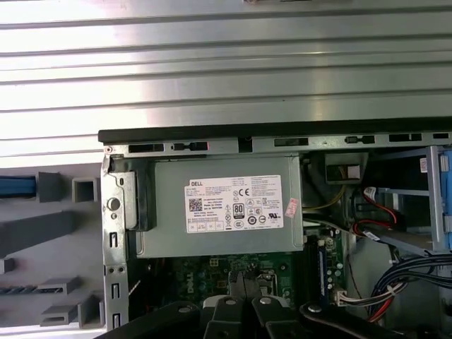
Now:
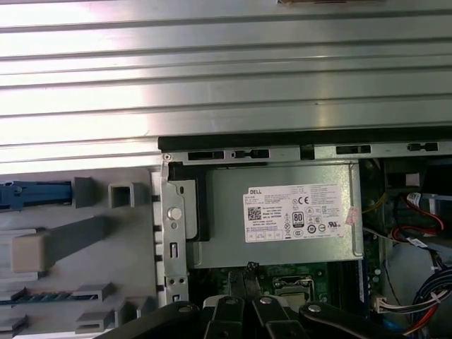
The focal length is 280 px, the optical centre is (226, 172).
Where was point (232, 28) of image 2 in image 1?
[198, 26]
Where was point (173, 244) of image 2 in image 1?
[113, 234]
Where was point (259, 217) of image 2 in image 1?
[200, 209]
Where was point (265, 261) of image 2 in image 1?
[209, 252]
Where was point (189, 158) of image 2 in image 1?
[130, 150]
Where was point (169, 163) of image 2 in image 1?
[111, 155]
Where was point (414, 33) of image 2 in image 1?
[378, 31]
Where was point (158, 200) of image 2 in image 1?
hidden
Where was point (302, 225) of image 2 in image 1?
[243, 216]
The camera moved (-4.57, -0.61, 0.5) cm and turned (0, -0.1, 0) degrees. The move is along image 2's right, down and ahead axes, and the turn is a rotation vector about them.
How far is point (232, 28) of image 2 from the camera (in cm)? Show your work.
In image 1: (198, 26)
Lens distortion: small
Without the rotation = (198, 26) rotated by (0, 0.1, 0) degrees = (198, 26)
Disparity in x = 198 − 232 = -34 px
Pixels from centre = 198 − 226 = -28 px
Depth = (focal length × move right − pixels from centre × move ahead) / disparity = (280 × (-4.57) − (-28) × 0.5) / (-34) = (-1279.6 − (-14)) / (-34) = -1265.6 / (-34) = 37.2 cm
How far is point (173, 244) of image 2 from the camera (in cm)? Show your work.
In image 1: (113, 234)
Lens distortion: small
Without the rotation = (113, 234) rotated by (0, 0.1, 0) degrees = (114, 234)
Disparity in x = 114 − 173 = -59 px
Pixels from centre = 114 − 226 = -112 px
Depth = (focal length × move right − pixels from centre × move ahead) / disparity = (280 × (-4.57) − (-112) × 0.5) / (-59) = (-1279.6 − (-56)) / (-59) = -1223.6 / (-59) = 20.7 cm
